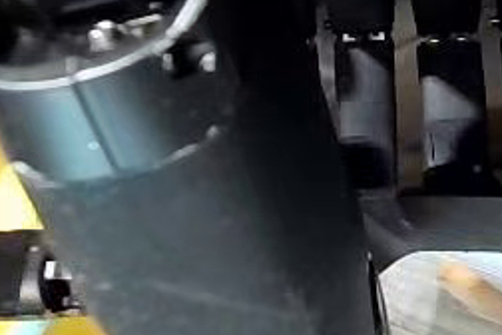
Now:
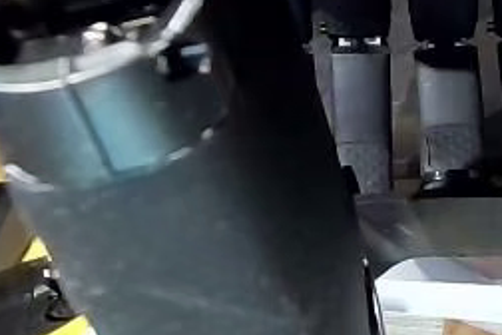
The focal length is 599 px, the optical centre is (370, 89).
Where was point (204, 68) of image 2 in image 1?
on the gripper
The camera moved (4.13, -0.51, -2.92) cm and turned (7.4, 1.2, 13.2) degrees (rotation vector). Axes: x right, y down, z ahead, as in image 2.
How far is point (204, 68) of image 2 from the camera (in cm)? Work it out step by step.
In image 1: it moves with the camera, so can't triangulate
Estimated depth: about 5.3 cm
